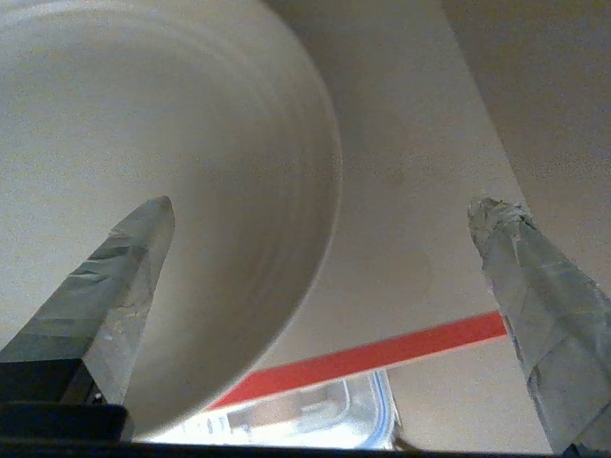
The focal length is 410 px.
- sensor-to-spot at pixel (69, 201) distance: 0.166 m.
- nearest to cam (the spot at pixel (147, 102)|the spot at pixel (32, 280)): The spot at pixel (32, 280).
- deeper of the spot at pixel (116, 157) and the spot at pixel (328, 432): The spot at pixel (328, 432).
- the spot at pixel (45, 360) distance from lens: 0.069 m.
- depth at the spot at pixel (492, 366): 0.235 m.
